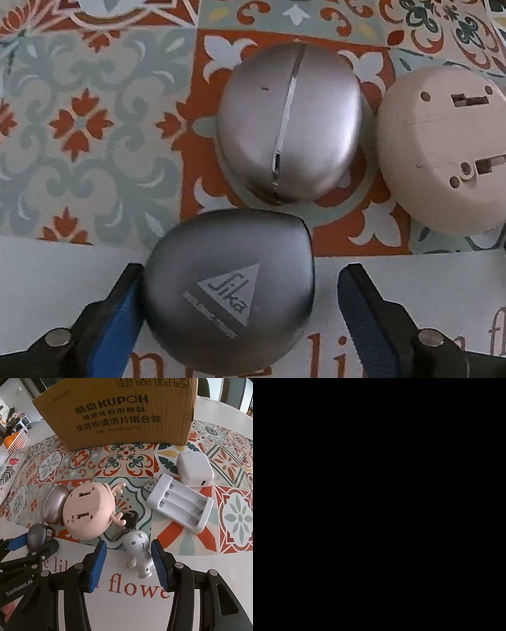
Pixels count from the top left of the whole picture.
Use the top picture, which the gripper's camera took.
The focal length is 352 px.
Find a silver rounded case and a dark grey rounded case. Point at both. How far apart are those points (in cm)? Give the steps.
Silver rounded case: at (288, 121), depth ~ 11.1 cm
Dark grey rounded case: at (228, 297), depth ~ 9.6 cm
Difference in the image plane ~ 5.6 cm
Depth difference = 11.1 - 9.6 = 1.5 cm
Distance = sqrt(difference in the image plane**2 + depth difference**2) = sqrt(5.6**2 + 1.5**2) = 5.8 cm
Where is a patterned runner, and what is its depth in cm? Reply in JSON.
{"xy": [111, 79], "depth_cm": 14.1}
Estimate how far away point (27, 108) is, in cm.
13.5
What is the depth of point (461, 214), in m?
0.106
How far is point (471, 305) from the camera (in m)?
0.128
